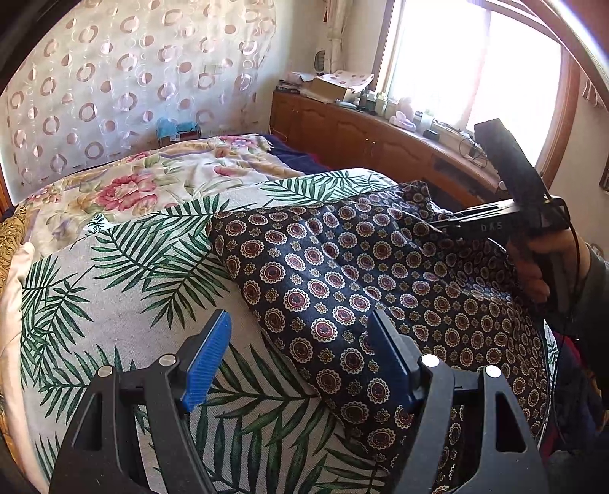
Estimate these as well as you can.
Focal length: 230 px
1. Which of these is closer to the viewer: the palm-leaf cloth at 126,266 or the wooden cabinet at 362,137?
palm-leaf cloth
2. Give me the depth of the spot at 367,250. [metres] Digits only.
0.196
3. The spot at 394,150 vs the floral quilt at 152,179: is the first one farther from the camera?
Yes
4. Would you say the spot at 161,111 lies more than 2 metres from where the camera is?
No
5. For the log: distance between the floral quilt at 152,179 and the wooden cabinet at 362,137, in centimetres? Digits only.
119.2
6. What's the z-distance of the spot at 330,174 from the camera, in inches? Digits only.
12.9
